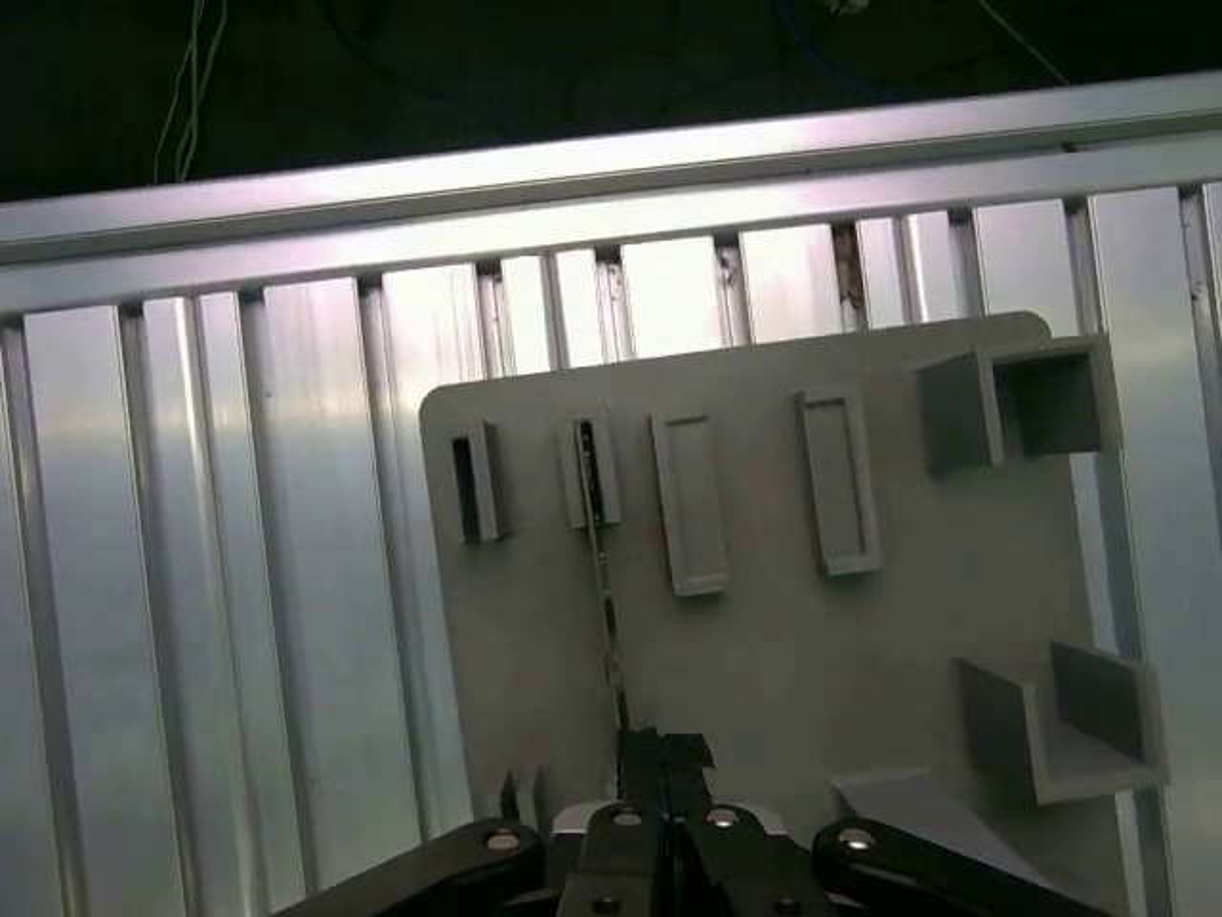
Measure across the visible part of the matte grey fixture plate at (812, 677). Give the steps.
True span ≈ 20.6 cm
Opposite edges: (459, 691), (1088, 609)
Span in pixels = √((1088 - 459)² + (691 - 609)²) = 634 px
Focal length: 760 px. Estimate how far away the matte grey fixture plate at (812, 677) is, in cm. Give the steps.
Distance from the camera = focal length × true span / span in pixels = 760 × 20.6 / 634 = 24.7 cm
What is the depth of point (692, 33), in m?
1.103
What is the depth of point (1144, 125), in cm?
25.5
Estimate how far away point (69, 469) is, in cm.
24.8
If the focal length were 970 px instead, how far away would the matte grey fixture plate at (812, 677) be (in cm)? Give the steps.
Distance from the camera = focal length × true span / span in pixels = 970 × 20.6 / 634 = 31.5 cm
